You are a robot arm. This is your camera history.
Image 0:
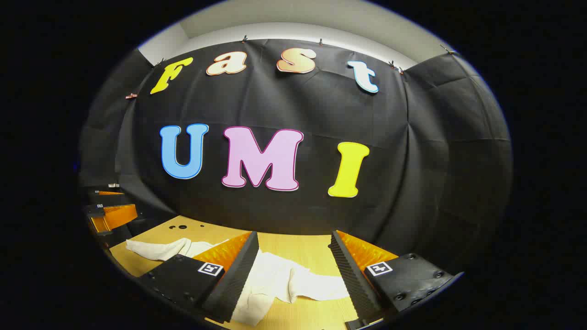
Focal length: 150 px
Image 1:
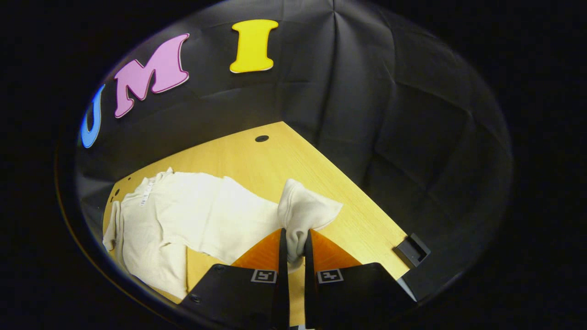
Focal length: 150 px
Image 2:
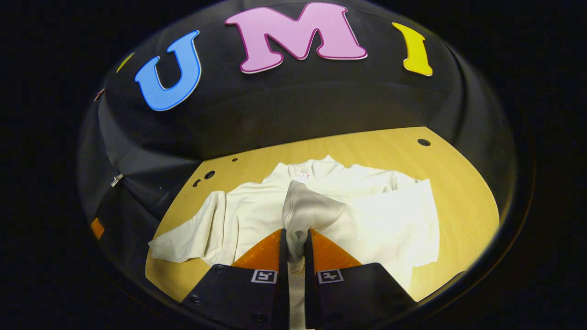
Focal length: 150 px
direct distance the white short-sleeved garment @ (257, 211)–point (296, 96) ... 38.4cm
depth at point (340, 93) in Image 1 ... 54.2cm
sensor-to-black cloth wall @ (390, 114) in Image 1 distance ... 42.7cm
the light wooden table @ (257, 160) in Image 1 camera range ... 41.5cm
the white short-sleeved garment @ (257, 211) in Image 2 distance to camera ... 31.2cm
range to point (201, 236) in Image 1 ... 20.8cm
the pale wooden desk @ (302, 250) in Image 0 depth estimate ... 58.0cm
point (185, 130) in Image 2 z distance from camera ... 46.0cm
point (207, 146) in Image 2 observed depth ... 55.1cm
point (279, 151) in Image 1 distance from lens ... 45.1cm
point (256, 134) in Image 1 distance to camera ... 57.2cm
